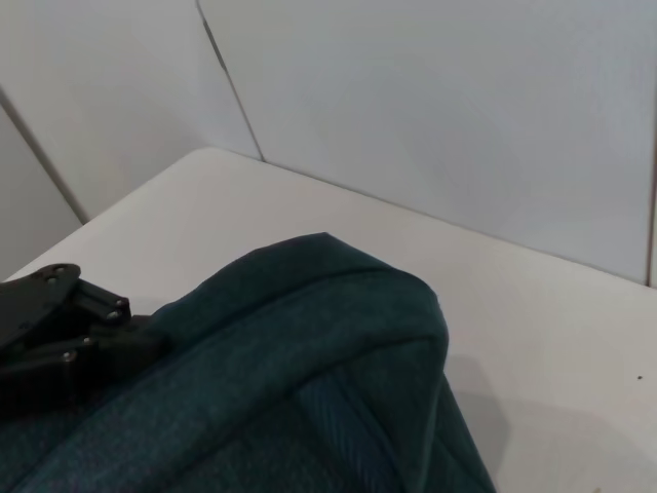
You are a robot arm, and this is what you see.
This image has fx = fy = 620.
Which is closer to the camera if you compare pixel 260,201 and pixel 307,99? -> pixel 307,99
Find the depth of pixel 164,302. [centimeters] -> roughly 51.9 cm
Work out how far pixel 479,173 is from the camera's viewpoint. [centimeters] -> roughly 44.1 cm
